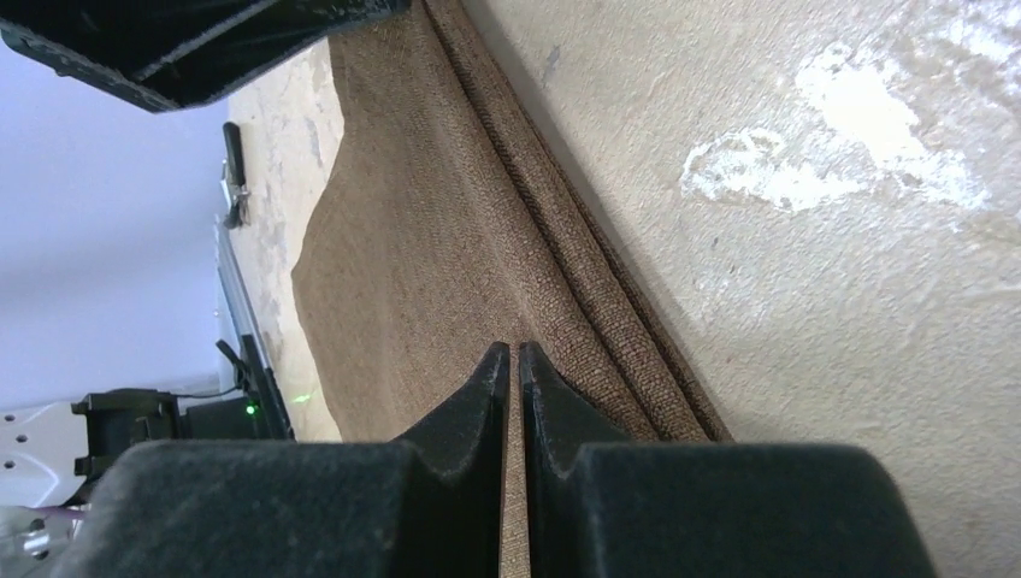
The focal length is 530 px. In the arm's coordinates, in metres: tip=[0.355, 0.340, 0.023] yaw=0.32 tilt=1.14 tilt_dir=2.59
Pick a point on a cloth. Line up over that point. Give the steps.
Cloth: at (459, 259)
Where the gripper would land: (538, 347)
Error right in the image ≈ -0.033 m
Error up in the image ≈ 0.025 m
Image right, in the arm's axes = (cos(yaw), sin(yaw)) = (cos(0.32), sin(0.32)) = (0.949, 0.315)
Image up, in the arm's axes = (-sin(yaw), cos(yaw)) = (-0.315, 0.949)
Move = error right × image right + error up × image up = -0.033 × (0.949, 0.315) + 0.025 × (-0.315, 0.949) = (-0.039, 0.013) m
Goal = tip + move = (0.355, 0.340) + (-0.039, 0.013) = (0.316, 0.353) m
Length of the move = √((-0.039)² + 0.013²) = 0.041 m
Lined up already (within 0.02 m)? 0.041 ≥ 0.02, so no
